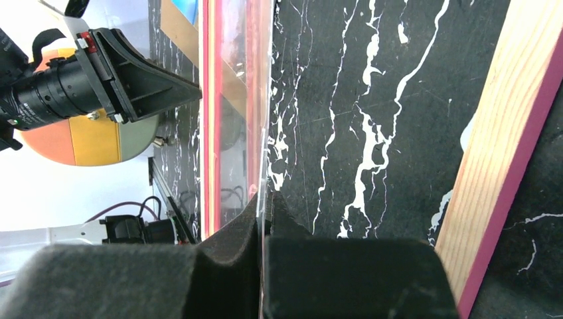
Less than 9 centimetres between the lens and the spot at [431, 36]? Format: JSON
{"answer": false}
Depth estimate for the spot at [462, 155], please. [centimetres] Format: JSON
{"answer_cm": 13.5}
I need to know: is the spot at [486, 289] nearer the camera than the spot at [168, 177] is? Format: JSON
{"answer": true}
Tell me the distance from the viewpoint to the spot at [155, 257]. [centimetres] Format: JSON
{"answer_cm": 3.3}
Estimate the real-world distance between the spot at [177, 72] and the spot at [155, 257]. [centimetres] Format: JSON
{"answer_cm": 54.8}
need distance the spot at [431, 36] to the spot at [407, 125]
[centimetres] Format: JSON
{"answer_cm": 4.5}
